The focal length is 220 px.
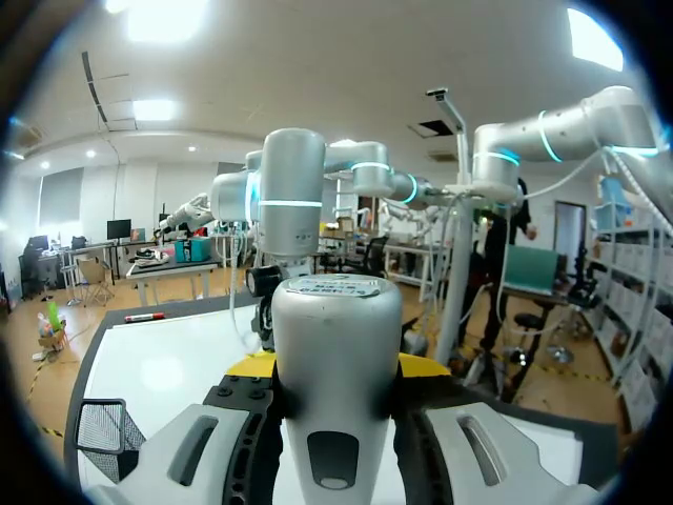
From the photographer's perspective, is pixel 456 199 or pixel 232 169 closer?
pixel 456 199

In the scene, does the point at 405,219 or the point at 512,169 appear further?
the point at 405,219

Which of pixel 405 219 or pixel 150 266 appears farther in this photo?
pixel 405 219

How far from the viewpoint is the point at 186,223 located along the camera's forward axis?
55.29 inches

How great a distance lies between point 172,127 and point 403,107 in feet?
11.71

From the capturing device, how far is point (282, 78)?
1.75 meters

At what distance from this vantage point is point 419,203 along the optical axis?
0.89 m

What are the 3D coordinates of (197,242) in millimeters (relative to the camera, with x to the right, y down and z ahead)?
(-1017, -127, 1326)

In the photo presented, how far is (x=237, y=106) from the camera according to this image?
2.25 meters

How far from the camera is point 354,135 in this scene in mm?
3418

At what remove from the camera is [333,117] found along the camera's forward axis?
277.3cm

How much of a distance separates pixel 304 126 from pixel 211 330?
3.55 metres

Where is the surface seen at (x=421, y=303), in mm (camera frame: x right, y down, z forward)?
(1097, 597, 2920)

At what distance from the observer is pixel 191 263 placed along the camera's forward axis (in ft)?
4.26

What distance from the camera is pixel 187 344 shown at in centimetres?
39.5

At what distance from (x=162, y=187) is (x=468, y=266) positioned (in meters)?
5.16

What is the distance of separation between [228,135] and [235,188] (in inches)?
154.85

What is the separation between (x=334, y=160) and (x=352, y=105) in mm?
2420

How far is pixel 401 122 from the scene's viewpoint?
9.042 feet

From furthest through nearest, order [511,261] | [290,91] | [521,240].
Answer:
1. [521,240]
2. [290,91]
3. [511,261]

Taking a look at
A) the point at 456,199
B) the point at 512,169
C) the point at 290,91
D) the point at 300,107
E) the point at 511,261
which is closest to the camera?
the point at 512,169

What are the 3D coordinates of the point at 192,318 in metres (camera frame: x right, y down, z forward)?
(-0.431, 0.167, 0.525)

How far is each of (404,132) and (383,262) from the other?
2202 mm
